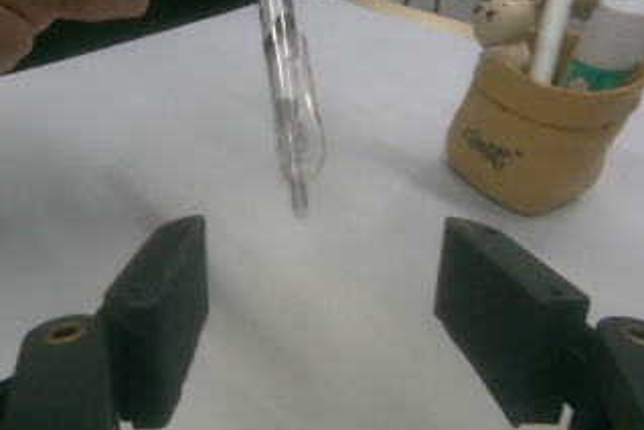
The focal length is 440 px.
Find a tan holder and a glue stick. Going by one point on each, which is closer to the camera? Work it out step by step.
Tan holder: pixel (531, 130), depth ≈ 21.7 cm
Glue stick: pixel (628, 15), depth ≈ 18.8 cm
Compare the depths: 18.8 < 21.7
Closer: glue stick
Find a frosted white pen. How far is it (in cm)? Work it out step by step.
Location: (300, 138)
Edge pixels: (272, 96), (312, 90)
Apparent size = √((312 − 272)² + (96 − 90)²) = 40 px
True size ≈ 1.3 cm
Depth = focal length × true size ÷ apparent size = 440 × 1.3 ÷ 40 = 14.3 cm
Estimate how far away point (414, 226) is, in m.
0.247
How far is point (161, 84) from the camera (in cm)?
38.5
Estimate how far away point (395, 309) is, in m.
0.206
